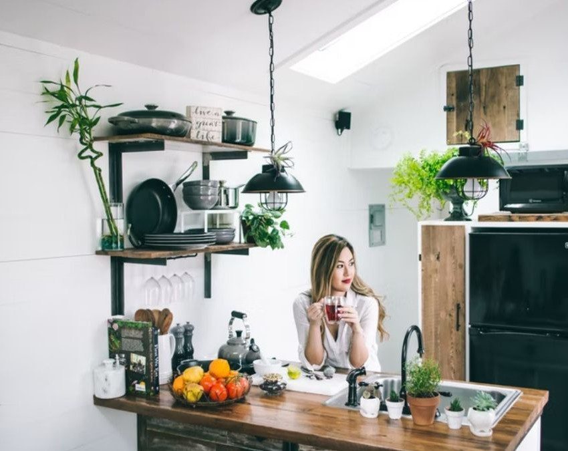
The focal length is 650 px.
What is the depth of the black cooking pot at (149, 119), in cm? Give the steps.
Opposite edges: (108, 118), (190, 123)
Real span parallel to the image plane ≈ 36.5 cm
Apparent span = √((190 − 108)² + (123 − 118)²) = 82 px
Depth = focal length × real span / apparent span = 650 × 36.5 / 82 = 289.3 cm
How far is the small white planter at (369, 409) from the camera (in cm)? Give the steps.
Opposite edges: (359, 407), (380, 407)
Real span parallel to the image plane ≈ 8.3 cm
Apparent span = 380 − 359 = 21 px
Depth = focal length × real span / apparent span = 650 × 8.3 / 21 = 256.9 cm
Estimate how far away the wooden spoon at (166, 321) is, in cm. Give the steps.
Opposite edges: (167, 308), (164, 334)
Real span parallel to the image plane ≈ 12.6 cm
Apparent span = √((167 − 164)² + (334 − 308)²) = 26 px
Depth = focal length × real span / apparent span = 650 × 12.6 / 26 = 315.0 cm
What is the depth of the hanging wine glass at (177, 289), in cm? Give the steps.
Opposite edges: (175, 273), (178, 300)
Real span parallel to the image plane ≈ 14.2 cm
Apparent span = √((178 − 175)² + (300 − 273)²) = 27 px
Depth = focal length × real span / apparent span = 650 × 14.2 / 27 = 341.9 cm
